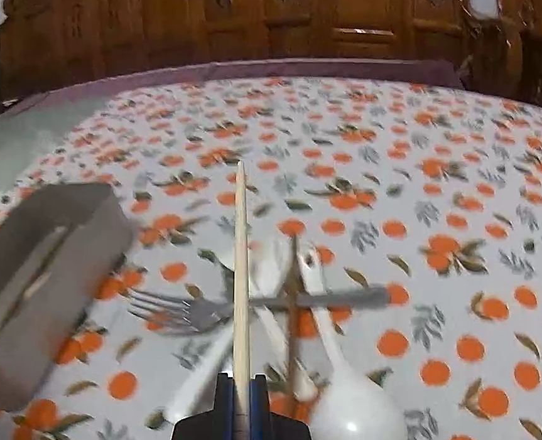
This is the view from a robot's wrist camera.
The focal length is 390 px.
<question>what depth is pixel <103, 73> at</question>
<answer>about 1.470 metres</answer>
<question>How far is the orange-print cloth located at <493, 258> from me, looking through this camera?</question>
<answer>about 0.283 metres</answer>
<question>Looking at this photo, what's the depth of pixel <497, 403>?</question>
<answer>about 0.186 metres</answer>
<question>How far is pixel <502, 374> from me, looking through this camera?</question>
<answer>about 0.202 metres</answer>
<question>What is the distance between pixel <161, 69> and the orange-print cloth located at <493, 258>, measured point to point?</question>
<answer>about 1.342 metres</answer>
<question>Quick one: the white ceramic spoon located at <353, 415> or the fork located at <180, 309>, which is farther out from the camera?</question>
<answer>the fork</answer>
<question>From where the camera sits, does the dark chopstick located at <293, 309> lie nearer than pixel <161, 69>? Reply YES or NO.</question>
<answer>YES</answer>
<question>What's the camera's distance to pixel <90, 136>?</question>
<answer>about 0.591 metres</answer>
